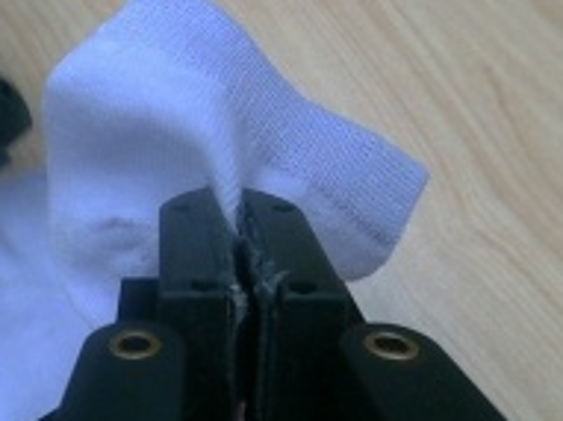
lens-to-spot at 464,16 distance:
266 millimetres.
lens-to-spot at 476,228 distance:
219 millimetres.
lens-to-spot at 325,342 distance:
79 millimetres.
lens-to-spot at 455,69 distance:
252 millimetres.
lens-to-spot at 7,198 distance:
192 millimetres.
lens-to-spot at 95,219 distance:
114 millimetres.
